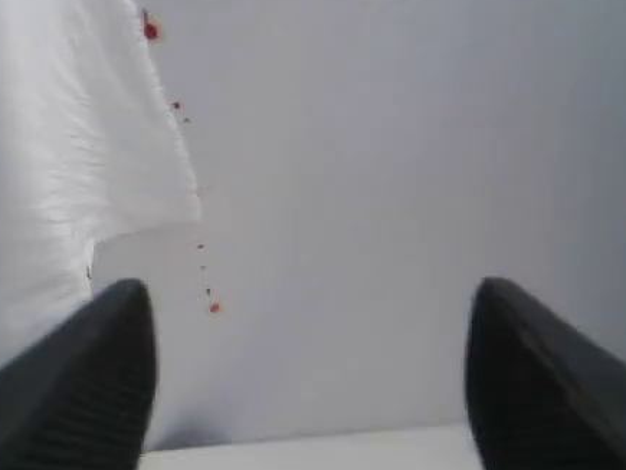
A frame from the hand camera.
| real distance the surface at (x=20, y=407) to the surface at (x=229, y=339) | 55.6 cm. |
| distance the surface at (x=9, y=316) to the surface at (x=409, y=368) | 33.2 cm. |
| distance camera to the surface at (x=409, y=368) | 63.7 cm. |
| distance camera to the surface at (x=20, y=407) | 7.7 cm. |
